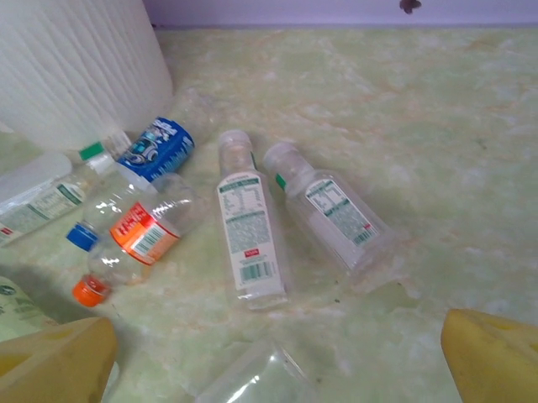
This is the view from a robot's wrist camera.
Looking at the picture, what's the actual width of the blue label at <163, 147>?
About 7.4 cm, judging by the image.
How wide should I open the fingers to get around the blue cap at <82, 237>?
I'd put it at 2.8 cm.
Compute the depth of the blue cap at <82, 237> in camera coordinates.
Close to 33.8 cm.
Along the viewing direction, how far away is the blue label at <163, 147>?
About 37.3 cm from the camera.
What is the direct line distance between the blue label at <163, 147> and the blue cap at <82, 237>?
Approximately 12.8 cm.
